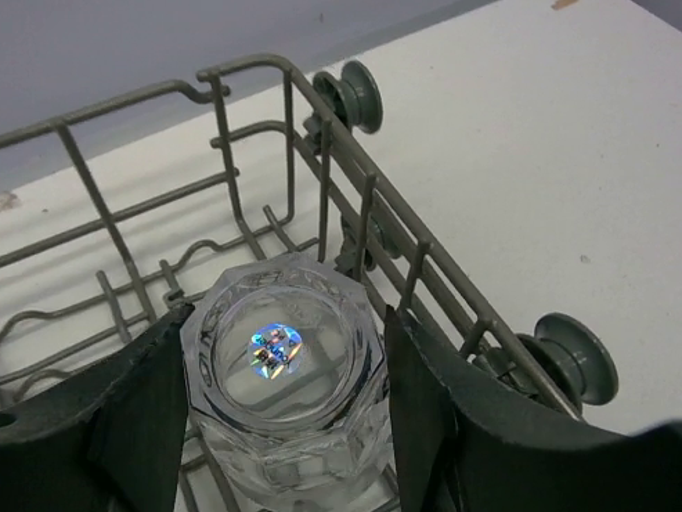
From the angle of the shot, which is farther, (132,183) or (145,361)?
(132,183)

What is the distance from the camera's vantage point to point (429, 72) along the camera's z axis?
0.353m

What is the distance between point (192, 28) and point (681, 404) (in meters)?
0.312

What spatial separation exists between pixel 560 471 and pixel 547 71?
373 millimetres

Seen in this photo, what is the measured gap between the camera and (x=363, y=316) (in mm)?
139

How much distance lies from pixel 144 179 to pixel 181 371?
0.629ft

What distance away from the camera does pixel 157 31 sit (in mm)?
295

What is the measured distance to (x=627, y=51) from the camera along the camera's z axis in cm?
37.7

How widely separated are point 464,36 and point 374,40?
6.2 cm

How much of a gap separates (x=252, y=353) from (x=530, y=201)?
21.1 cm

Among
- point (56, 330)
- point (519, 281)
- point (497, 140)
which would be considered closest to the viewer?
point (56, 330)

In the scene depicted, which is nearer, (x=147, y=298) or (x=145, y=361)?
(x=145, y=361)

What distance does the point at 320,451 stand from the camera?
0.130 metres

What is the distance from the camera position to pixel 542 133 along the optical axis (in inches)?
12.84

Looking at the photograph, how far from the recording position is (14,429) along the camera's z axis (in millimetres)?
66

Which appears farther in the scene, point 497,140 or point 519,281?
point 497,140

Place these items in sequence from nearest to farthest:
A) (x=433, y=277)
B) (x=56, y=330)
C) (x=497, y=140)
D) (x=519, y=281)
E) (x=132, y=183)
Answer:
(x=433, y=277)
(x=56, y=330)
(x=519, y=281)
(x=132, y=183)
(x=497, y=140)

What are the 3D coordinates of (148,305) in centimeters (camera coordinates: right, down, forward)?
(-8.7, 2.2, 24.0)

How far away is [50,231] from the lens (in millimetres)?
266

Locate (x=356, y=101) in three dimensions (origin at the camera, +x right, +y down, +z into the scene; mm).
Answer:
(6, -57, 202)

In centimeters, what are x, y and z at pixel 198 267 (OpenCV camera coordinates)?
(-6.8, 0.6, 25.6)

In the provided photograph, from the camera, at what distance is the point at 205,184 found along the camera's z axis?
242 millimetres

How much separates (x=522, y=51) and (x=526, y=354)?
0.956ft
